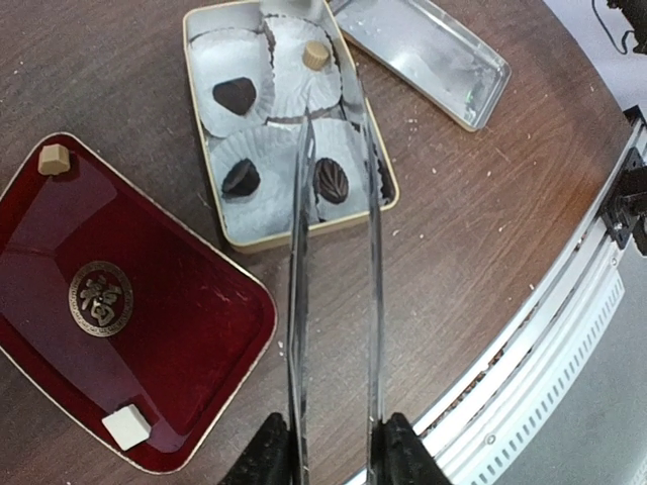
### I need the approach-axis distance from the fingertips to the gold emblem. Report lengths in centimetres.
11.1 cm

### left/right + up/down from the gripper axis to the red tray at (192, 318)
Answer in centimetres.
Left 10.1 cm and down 4.8 cm

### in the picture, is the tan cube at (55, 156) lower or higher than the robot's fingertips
Higher

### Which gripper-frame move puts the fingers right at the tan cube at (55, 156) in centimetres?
Left 20.9 cm, up 7.4 cm and forward 13.6 cm

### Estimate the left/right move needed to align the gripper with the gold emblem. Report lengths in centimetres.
Left 17.2 cm

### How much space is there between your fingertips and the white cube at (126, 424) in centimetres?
18.5 cm

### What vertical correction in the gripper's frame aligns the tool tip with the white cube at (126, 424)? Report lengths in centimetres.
Down 10.0 cm

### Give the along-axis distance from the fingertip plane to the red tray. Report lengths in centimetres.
12.0 cm

